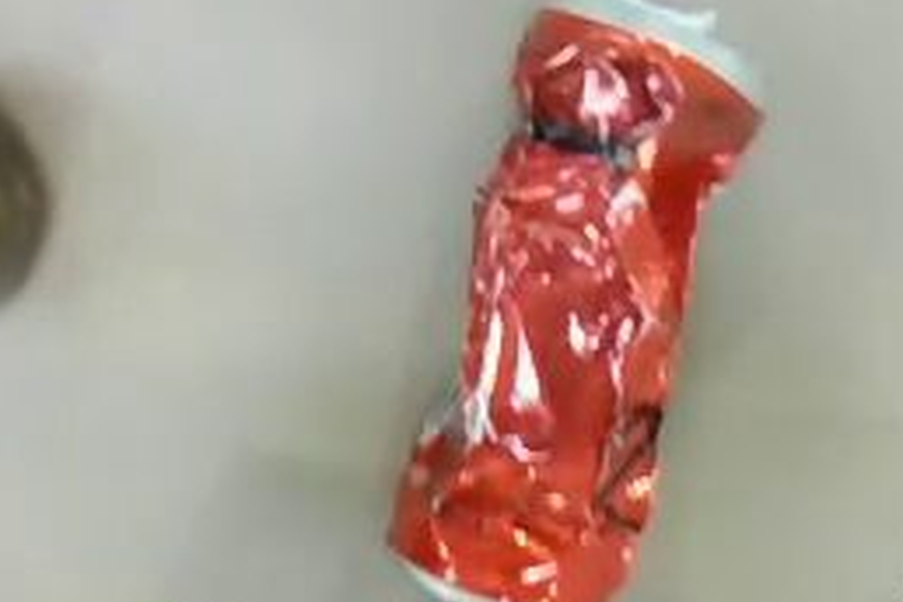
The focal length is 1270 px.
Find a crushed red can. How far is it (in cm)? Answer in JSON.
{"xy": [572, 316], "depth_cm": 25.3}
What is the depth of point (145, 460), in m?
0.290
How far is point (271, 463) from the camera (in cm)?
29.2
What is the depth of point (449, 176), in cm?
28.7
